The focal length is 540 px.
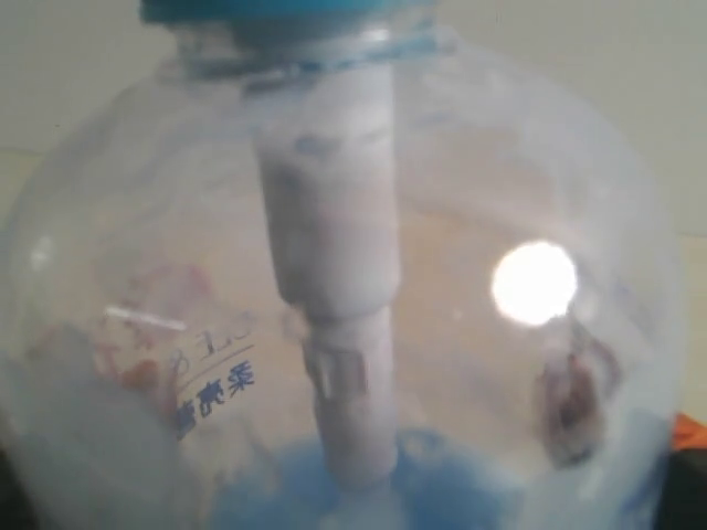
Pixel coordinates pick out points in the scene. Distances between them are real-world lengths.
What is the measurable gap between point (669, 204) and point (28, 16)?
54.6 cm

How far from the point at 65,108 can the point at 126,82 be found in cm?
7.8

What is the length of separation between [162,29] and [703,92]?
15.81 inches

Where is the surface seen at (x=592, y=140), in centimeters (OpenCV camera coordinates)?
(17.6, -7.5, 40.0)

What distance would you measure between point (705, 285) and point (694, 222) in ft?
0.22

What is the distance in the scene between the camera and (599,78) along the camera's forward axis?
379mm

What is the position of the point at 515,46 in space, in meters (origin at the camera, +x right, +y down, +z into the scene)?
(0.114, -0.138, 0.383)

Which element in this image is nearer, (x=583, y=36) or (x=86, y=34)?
(x=583, y=36)

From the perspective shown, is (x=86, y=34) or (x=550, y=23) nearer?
(x=550, y=23)

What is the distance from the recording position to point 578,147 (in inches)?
15.77

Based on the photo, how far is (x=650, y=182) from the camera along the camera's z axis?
1.327 ft

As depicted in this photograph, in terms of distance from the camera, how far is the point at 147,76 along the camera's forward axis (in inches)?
18.59

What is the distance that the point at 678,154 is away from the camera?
38.9 cm

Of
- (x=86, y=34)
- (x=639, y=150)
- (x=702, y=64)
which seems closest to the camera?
(x=702, y=64)

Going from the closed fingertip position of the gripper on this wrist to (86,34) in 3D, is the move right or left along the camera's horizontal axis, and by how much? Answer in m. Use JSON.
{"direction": "left", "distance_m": 0.227}

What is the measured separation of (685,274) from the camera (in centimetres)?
37.5

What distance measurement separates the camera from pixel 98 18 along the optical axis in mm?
457

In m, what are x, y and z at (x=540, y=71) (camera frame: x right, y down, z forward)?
(0.134, -0.122, 0.387)

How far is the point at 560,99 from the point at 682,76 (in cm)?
7.5

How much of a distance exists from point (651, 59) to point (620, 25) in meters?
0.03

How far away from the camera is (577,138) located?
1.316 feet

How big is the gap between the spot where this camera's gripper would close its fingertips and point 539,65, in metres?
0.34

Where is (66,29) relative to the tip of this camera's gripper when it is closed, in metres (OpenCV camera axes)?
(-0.245, -0.218, 0.350)

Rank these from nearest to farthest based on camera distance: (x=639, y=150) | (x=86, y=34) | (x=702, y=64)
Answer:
(x=702, y=64)
(x=639, y=150)
(x=86, y=34)

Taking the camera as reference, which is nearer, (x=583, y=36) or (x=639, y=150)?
(x=583, y=36)

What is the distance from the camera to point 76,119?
515 mm
